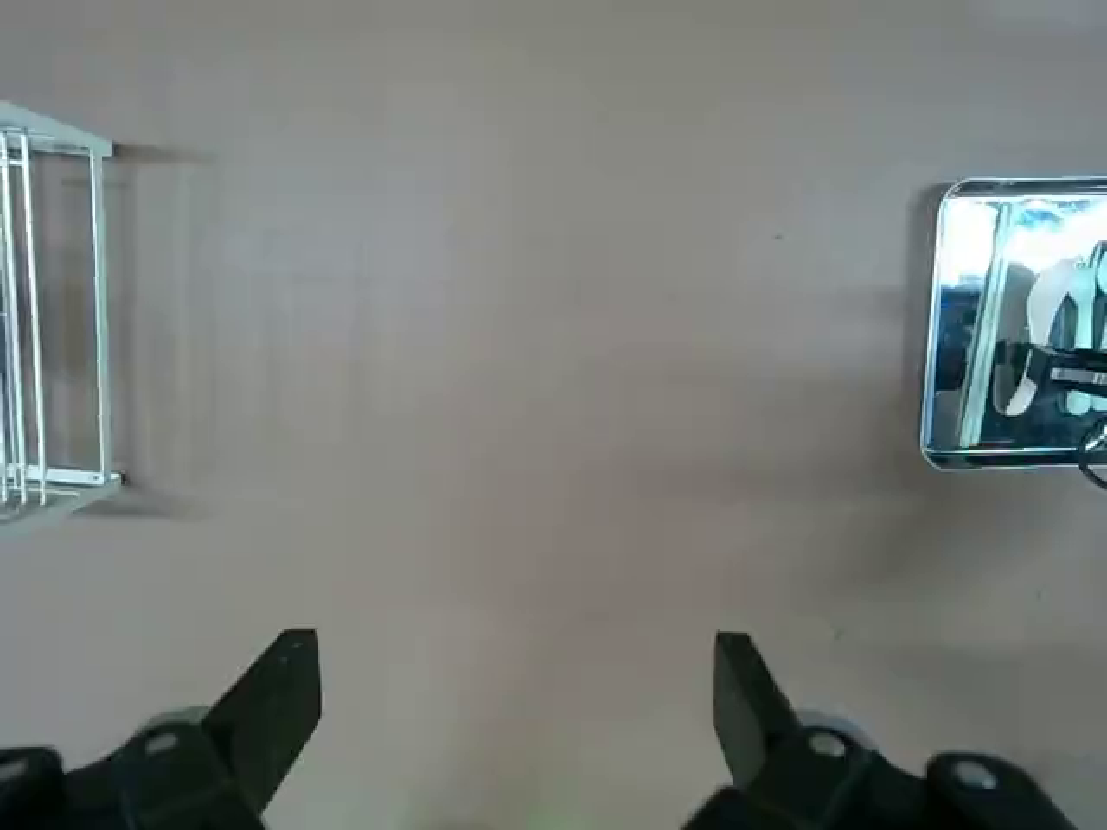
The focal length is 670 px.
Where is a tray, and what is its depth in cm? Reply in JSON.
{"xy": [964, 407], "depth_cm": 63.0}
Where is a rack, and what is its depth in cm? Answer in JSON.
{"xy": [52, 331], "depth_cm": 60.9}
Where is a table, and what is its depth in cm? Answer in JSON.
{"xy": [521, 434], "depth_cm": 63.6}
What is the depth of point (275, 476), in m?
0.637
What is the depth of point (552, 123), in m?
0.589
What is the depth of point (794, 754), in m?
0.094
